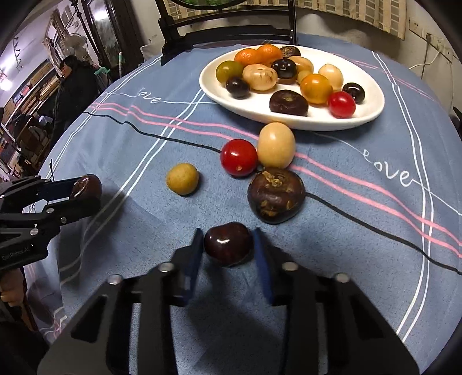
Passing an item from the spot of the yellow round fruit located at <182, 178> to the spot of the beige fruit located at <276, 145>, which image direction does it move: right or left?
right

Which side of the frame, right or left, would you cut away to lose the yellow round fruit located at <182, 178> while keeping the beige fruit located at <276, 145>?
left

